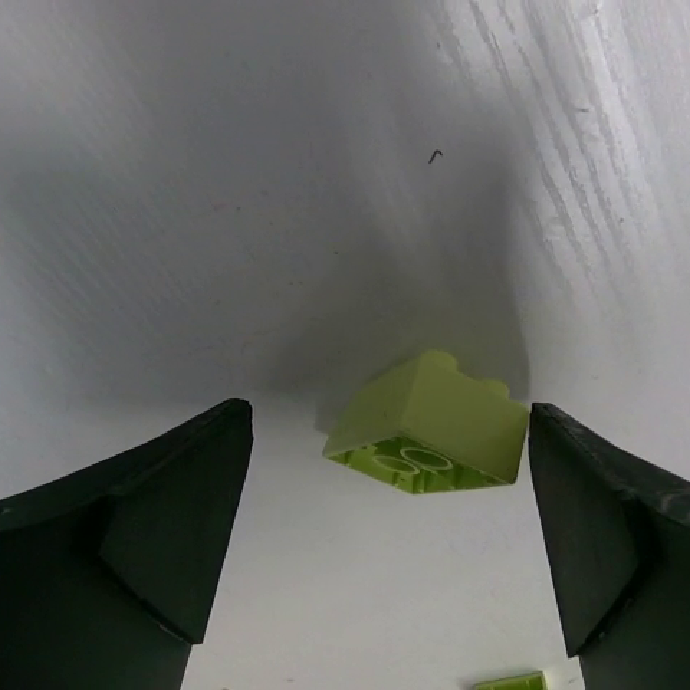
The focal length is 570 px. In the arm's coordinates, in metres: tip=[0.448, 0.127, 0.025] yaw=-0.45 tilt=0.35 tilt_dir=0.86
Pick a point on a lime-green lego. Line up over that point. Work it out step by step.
Lime-green lego: at (429, 430)
Where the gripper would land: (387, 413)
Offset right in the image ≈ 0.009 m
Offset up in the image ≈ 0.010 m, ignoring height (the point only appears below the landing spot because of the viewpoint)
Image right, in the arm's axes = (cos(yaw), sin(yaw)) = (cos(-0.45), sin(-0.45)) = (0.900, -0.435)
Image up, in the arm's axes = (-sin(yaw), cos(yaw)) = (0.435, 0.900)
Move = offset right × image right + offset up × image up = 0.009 × (0.900, -0.435) + 0.010 × (0.435, 0.900) = (0.012, 0.005) m
Target = tip + move = (0.448, 0.127) + (0.012, 0.005) = (0.460, 0.132) m
Length of the move = √(0.012² + 0.005²) = 0.013 m
Lined up before the move (within 0.02 m)? 0.013 < 0.02, so yes
